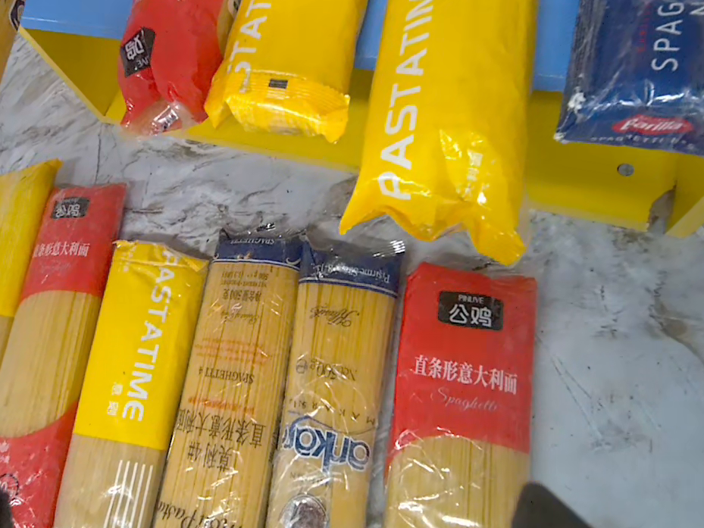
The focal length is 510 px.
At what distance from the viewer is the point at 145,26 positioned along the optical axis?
27.1 centimetres

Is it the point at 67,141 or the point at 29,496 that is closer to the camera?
the point at 29,496

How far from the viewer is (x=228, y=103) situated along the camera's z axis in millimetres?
262

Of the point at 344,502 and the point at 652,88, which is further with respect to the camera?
the point at 344,502

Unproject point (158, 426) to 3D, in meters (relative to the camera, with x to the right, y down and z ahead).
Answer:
(-0.144, 0.111, 0.365)

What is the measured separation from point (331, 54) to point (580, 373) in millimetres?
252

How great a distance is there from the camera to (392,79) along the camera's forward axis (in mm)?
255

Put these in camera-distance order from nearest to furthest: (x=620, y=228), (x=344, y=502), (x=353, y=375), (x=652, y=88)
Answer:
(x=652, y=88), (x=344, y=502), (x=353, y=375), (x=620, y=228)

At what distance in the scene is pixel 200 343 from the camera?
381 millimetres

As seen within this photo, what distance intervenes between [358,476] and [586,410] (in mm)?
150

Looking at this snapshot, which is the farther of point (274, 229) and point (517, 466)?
point (274, 229)

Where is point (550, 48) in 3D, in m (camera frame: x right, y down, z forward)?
(0.101, -0.106, 0.281)

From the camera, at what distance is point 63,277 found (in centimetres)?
40.3

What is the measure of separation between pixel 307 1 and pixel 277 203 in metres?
0.190

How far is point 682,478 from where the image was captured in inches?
13.61

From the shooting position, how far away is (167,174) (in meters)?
0.461

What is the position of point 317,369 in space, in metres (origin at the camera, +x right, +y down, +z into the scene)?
(-0.026, 0.067, 0.358)

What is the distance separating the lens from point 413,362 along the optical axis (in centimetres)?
35.5

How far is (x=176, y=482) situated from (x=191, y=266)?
15.2cm

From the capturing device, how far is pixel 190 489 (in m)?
0.344

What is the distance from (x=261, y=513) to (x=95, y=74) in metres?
0.394

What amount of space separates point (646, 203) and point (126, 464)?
0.399m

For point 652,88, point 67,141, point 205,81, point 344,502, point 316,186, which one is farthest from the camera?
point 67,141
